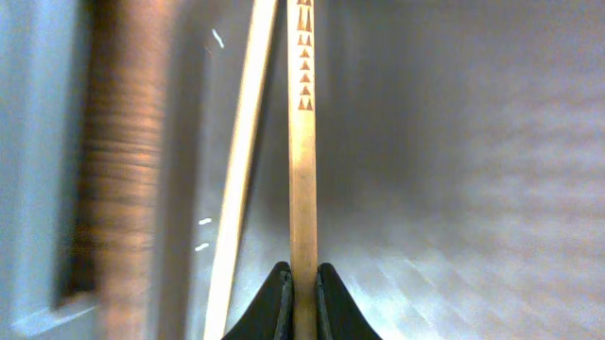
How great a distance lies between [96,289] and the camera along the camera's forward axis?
5.60 inches

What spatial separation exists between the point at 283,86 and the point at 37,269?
14.0 centimetres

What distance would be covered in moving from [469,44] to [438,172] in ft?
0.21

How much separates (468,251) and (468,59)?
0.09m

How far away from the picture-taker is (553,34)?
5.70 inches

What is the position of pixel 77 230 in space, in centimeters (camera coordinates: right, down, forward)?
(-10.8, 2.9, 14.4)

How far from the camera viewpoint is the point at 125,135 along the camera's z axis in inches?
5.73

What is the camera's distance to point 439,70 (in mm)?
145

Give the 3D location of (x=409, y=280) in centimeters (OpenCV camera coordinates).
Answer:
(4.8, 5.1, 14.1)

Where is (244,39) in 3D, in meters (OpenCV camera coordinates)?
(-0.029, -0.063, 0.148)

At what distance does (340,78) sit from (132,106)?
10.0cm

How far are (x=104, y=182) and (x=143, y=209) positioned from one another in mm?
23

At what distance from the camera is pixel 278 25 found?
0.15 meters

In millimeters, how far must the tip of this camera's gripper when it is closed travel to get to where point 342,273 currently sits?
52

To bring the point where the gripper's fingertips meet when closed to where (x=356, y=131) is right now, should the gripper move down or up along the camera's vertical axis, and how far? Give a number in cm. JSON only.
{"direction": "up", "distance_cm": 5.2}

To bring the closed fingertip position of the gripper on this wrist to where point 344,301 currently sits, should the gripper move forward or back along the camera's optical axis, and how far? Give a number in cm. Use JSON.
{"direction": "back", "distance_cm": 2.8}

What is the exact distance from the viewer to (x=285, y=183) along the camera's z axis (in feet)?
0.47

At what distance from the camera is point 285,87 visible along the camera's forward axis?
146 mm

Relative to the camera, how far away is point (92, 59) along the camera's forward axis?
14.8cm

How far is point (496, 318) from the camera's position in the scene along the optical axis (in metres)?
0.14

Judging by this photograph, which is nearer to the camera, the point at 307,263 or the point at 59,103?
the point at 307,263

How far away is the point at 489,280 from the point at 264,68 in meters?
0.14

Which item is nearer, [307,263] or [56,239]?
[307,263]

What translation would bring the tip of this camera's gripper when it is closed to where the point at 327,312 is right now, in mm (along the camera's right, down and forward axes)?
(6, -4, -31)
